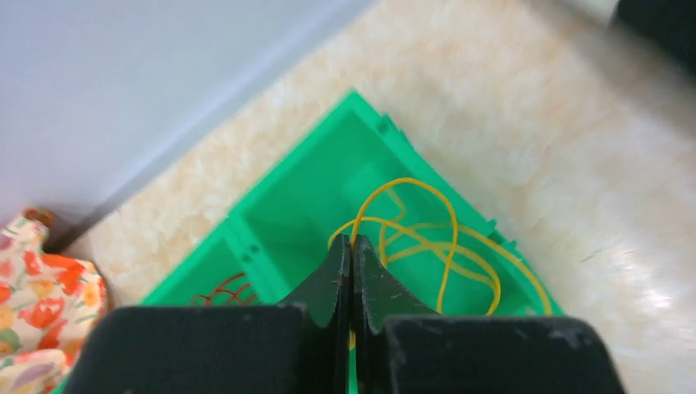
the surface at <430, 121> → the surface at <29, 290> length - 48.0 cm.
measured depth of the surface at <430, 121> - 28.2 cm.
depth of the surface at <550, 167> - 24.5 cm.
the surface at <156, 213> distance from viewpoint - 37.6 cm.
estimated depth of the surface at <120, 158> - 39.3 cm.
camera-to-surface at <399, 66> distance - 30.2 cm.
